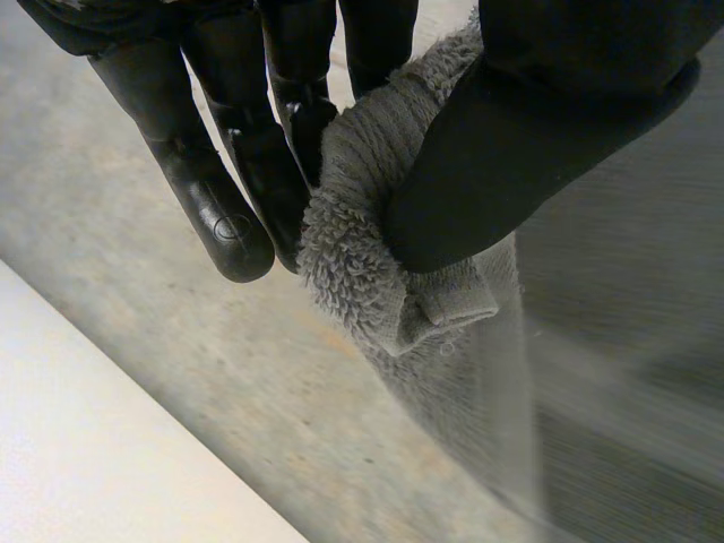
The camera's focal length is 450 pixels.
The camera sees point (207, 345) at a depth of 0.617 m.
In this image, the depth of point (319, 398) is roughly 0.570 m.
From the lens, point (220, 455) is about 0.590 m away.
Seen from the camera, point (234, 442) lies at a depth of 0.590 m.
